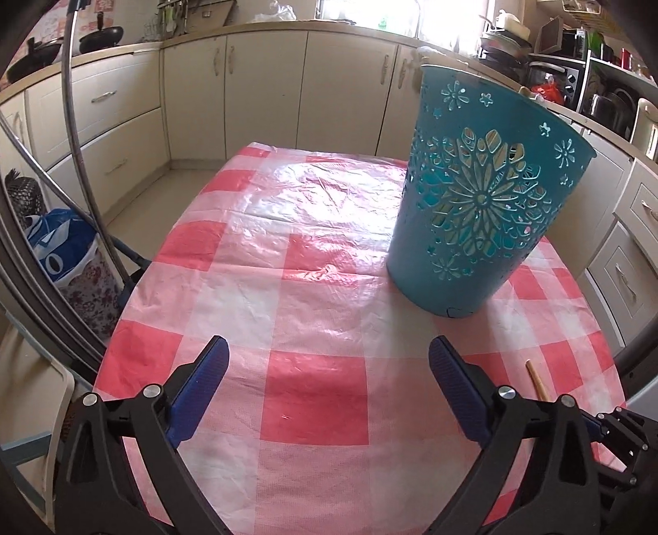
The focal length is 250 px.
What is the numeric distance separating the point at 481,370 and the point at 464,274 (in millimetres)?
82

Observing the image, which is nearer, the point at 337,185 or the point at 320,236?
the point at 320,236

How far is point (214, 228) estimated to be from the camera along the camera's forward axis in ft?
0.688

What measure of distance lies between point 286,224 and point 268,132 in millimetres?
1040

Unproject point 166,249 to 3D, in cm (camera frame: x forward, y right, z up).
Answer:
(18.2, -13.6, 1.5)

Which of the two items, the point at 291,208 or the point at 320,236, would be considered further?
the point at 291,208

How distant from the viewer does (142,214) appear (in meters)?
0.902

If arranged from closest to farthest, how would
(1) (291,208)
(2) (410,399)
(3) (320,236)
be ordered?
1. (2) (410,399)
2. (3) (320,236)
3. (1) (291,208)

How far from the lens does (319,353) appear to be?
0.476 feet

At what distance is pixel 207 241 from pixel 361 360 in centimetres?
15.4

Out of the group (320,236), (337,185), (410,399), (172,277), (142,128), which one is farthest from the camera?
(142,128)

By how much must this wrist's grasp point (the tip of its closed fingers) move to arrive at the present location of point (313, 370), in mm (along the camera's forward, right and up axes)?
(6, -7, -24)

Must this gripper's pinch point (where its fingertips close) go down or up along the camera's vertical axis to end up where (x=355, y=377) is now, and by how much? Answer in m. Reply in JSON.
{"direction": "down", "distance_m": 0.029}

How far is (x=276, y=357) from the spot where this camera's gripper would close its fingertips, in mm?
35

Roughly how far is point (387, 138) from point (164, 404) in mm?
1185

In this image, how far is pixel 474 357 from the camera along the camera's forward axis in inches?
6.04

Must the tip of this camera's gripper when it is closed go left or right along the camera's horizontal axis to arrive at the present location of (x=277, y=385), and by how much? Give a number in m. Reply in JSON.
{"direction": "left", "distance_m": 0.027}

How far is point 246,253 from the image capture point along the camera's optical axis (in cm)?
19.5

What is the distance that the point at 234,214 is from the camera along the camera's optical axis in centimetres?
22.8

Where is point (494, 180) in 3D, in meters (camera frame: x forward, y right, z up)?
(0.099, 0.082, 0.043)

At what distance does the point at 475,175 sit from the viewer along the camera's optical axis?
0.105m

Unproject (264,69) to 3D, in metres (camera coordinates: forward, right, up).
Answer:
(0.824, -0.274, 0.856)

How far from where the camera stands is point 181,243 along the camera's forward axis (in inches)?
7.50

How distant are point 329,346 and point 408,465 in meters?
0.087

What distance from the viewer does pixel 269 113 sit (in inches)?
38.51

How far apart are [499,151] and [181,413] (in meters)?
0.168

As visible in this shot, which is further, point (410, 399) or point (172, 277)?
point (172, 277)
